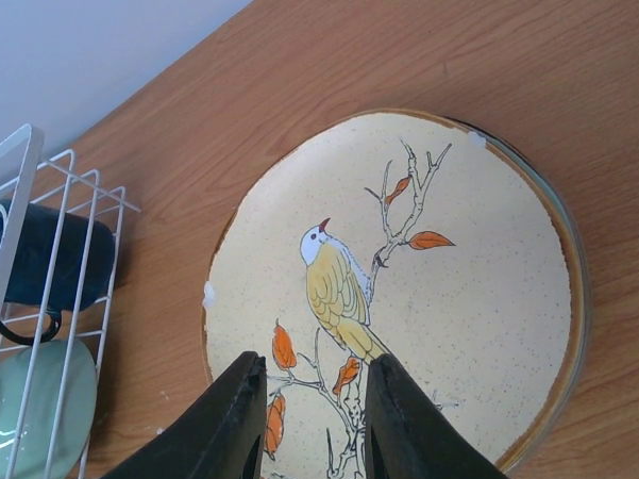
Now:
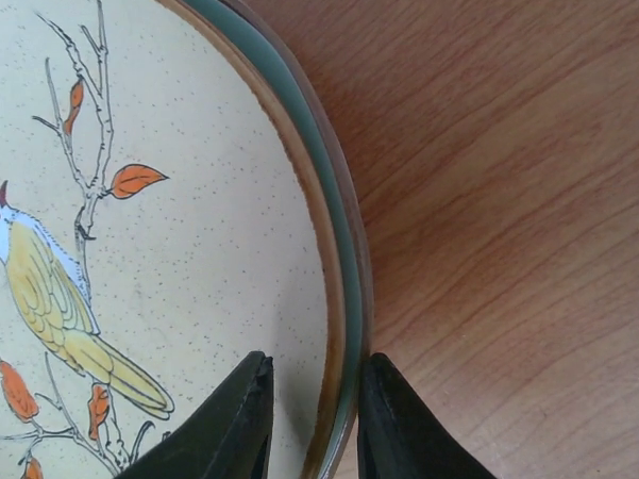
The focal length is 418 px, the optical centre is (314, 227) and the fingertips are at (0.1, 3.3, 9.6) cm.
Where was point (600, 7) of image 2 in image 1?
out of view
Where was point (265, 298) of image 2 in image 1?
[510, 329]
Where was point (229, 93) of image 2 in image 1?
[526, 211]
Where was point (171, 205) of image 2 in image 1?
[452, 261]
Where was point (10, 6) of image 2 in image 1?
[383, 130]
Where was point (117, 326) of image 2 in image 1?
[385, 323]
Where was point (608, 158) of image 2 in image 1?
out of view
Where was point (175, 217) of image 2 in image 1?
[453, 269]
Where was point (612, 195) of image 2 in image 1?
out of view
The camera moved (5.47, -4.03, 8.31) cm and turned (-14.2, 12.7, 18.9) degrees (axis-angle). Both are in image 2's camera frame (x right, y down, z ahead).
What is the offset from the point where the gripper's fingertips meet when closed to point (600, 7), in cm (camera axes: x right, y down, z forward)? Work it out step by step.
In image 1: out of view, so can't triangulate
Estimated depth ≈ 10.4 cm
Right of the camera ≈ 7.2 cm
Down from the camera ≈ -5.6 cm
Offset = (right, down, depth) - fingertips = (7.2, -5.6, 10.4) - (0.1, 3.3, 9.6) = (7.1, -8.9, 0.8) cm
Between the fingers? no
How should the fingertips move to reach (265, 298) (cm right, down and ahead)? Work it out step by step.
In image 1: (510, 329)
Lens distortion: small
Without the rotation = (510, 329) rotated by (14.2, -12.7, -18.9) degrees = (409, 173)
Disparity in x = 409 - 265 = 144 px
Pixels from centre = 409 - 314 = 95 px
Depth = (focal length * move right - pixels from centre * move ahead) / disparity = (418 * 5.47 - 95 * 8.31) / 144 = (2286.46 - 789.45) / 144 = 1497.01 / 144 = 10.4 cm
Right of the camera = (x - centre x) * depth / focal length = (265 - 314) * 10.4 / 418 = -1.2 cm
Down from the camera = (y - centre y) * depth / focal length = (298 - 227) * 10.4 / 418 = 1.8 cm
Offset = (right, down, depth) - fingertips = (-1.2, 1.8, 10.4) - (0.1, 3.3, 9.6) = (-1.3, -1.5, 0.8) cm
Between the fingers? maybe
